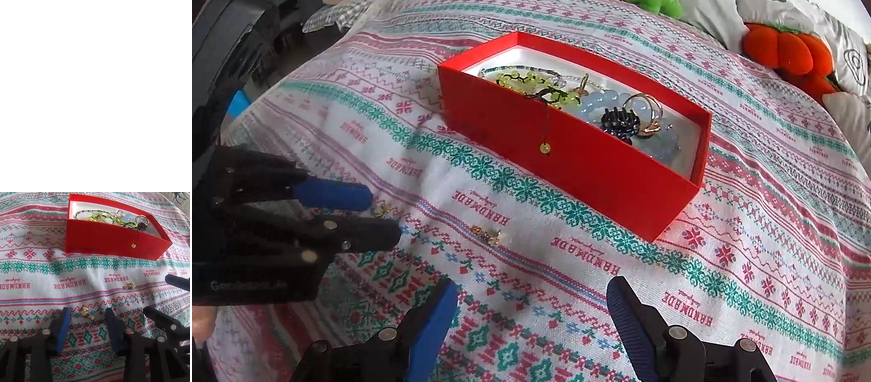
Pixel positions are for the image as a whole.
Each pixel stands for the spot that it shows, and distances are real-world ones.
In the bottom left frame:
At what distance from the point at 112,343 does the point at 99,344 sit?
0.038m

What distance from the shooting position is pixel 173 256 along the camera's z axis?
0.232 m

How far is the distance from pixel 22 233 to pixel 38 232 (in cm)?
2.6

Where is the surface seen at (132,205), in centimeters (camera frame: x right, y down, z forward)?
(14.1, -28.6, 29.4)

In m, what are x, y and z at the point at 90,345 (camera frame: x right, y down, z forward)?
(-0.005, 0.065, 0.110)

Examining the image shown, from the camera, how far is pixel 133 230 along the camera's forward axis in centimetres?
12.4

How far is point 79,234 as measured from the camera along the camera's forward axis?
0.124 m

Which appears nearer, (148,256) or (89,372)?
(89,372)

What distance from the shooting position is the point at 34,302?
10.8 cm

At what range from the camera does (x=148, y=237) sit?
137 mm

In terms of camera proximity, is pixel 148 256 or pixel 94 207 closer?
pixel 94 207

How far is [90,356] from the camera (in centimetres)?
10.3

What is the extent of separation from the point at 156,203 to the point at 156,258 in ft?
1.239

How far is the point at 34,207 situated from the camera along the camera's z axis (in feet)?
0.502

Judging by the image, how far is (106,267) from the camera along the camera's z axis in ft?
0.503

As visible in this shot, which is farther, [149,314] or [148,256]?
[148,256]

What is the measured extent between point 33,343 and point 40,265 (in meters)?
0.101

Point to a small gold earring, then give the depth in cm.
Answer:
(85, 311), 12.5 cm
